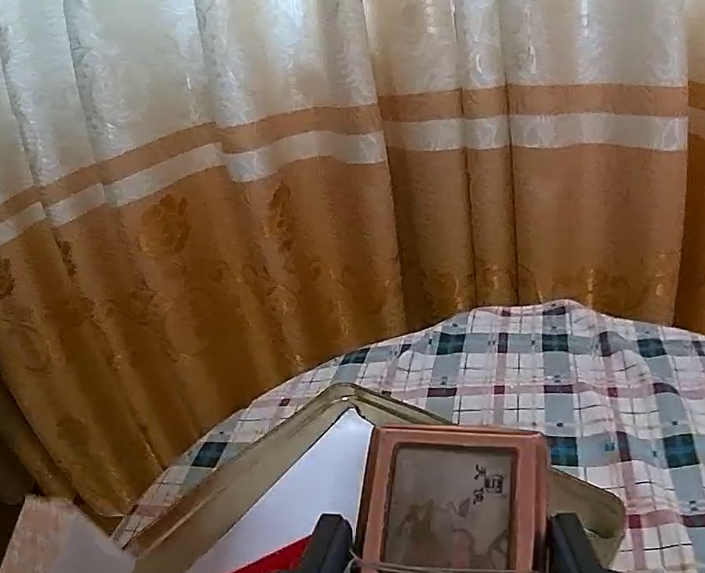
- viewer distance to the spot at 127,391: 82.3 cm
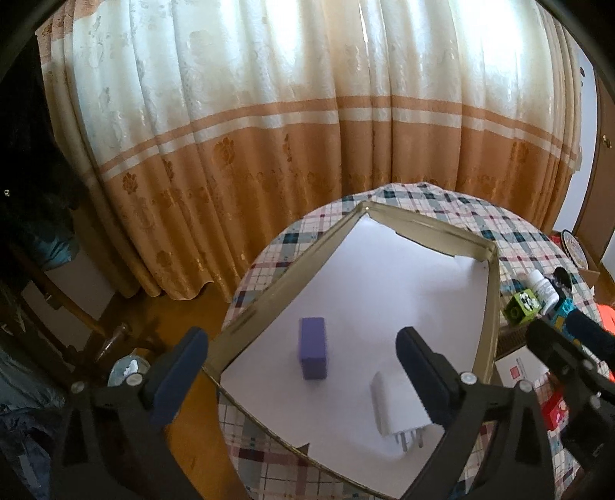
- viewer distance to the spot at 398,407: 13.2 cm
